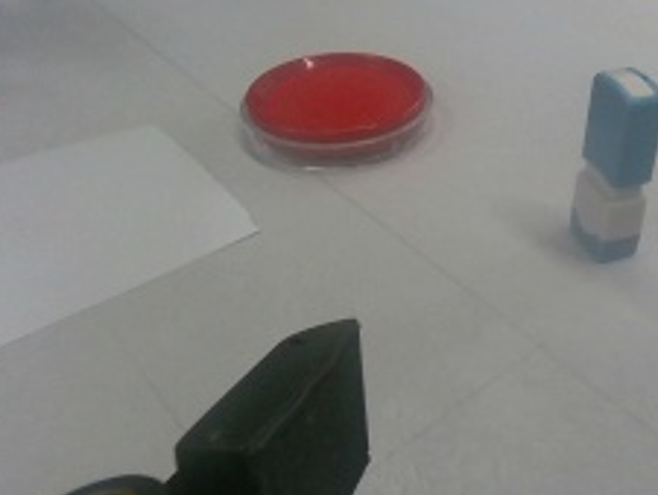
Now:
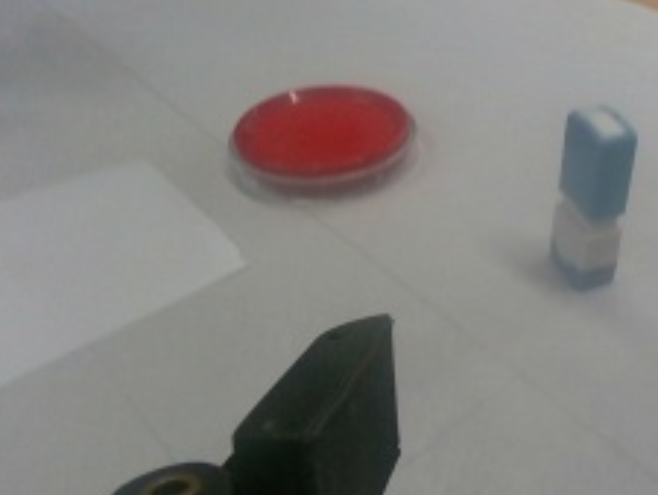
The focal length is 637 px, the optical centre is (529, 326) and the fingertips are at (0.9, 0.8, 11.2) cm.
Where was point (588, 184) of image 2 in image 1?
[614, 149]
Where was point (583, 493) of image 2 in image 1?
[606, 466]
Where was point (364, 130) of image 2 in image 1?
[379, 97]
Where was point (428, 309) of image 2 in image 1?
[444, 278]
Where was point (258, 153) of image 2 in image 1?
[270, 119]
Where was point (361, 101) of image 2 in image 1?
[377, 68]
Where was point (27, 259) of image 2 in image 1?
[32, 220]
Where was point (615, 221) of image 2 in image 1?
[640, 188]
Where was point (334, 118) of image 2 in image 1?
[349, 85]
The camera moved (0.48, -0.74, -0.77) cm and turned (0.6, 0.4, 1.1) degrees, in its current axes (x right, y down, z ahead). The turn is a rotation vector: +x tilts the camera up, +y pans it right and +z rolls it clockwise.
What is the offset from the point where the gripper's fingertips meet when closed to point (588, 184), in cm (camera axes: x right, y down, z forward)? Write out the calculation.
Match in image 1: (614, 149)
Lens distortion: small
With the camera's turn undone = (614, 149) rotated by (-0.6, -0.4, -1.1) degrees = (606, 155)
Disparity in y = 155 - 184 = -29 px
Pixels from centre = 155 - 326 = -171 px
Depth = (focal length * move down - pixels from centre * move ahead) / disparity = (637 * (-0.74) - (-171) * (-0.77)) / (-29) = (-471.38 - 131.67) / (-29) = -603.05 / (-29) = 20.8 cm
Right of the camera = (x - centre x) * depth / focal length = (588 - 529) * 20.8 / 637 = 1.9 cm
Down from the camera = (y - centre y) * depth / focal length = (184 - 326) * 20.8 / 637 = -4.6 cm
From the fingertips = (right, down, depth) - fingertips = (1.9, -4.6, 20.8) - (0.9, 0.8, 11.2) = (1.0, -5.4, 9.6) cm
Would the fingertips close on that exact spot? no
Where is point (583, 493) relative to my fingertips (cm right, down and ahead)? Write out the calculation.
Match in image 1: (606, 466)
Lens distortion: small
With the camera's turn undone = (606, 466) rotated by (-0.6, -0.4, -1.1) degrees = (604, 471)
Disparity in y = 471 - 493 = -22 px
Pixels from centre = 471 - 326 = 145 px
Depth = (focal length * move down - pixels from centre * move ahead) / disparity = (637 * (-0.74) - 145 * (-0.77)) / (-22) = (-471.38 - (-111.65)) / (-22) = -359.73 / (-22) = 16.4 cm
Right of the camera = (x - centre x) * depth / focal length = (583 - 529) * 16.4 / 637 = 1.4 cm
Down from the camera = (y - centre y) * depth / focal length = (493 - 326) * 16.4 / 637 = 4.3 cm
From the fingertips = (right, down, depth) - fingertips = (1.4, 4.3, 16.4) - (0.9, 0.8, 11.2) = (0.5, 3.5, 5.2) cm
Would the fingertips close on that exact spot? no
